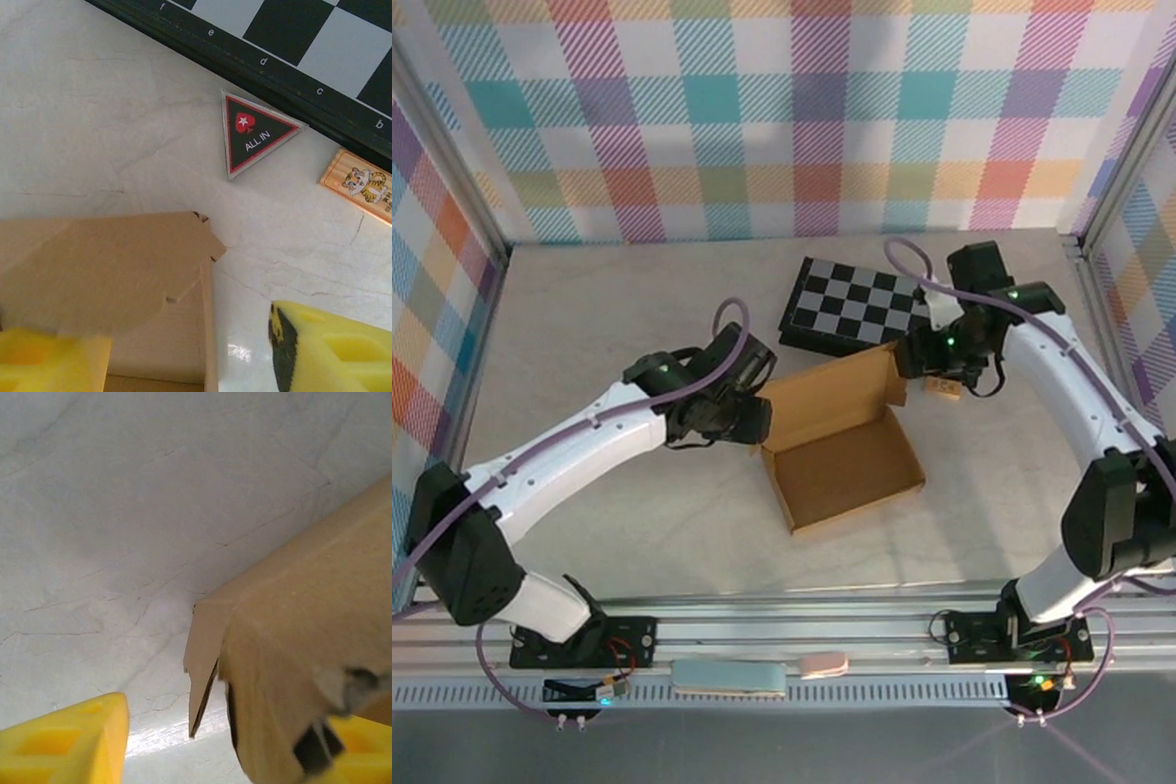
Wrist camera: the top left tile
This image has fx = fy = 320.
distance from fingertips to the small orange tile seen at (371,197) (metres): 0.17
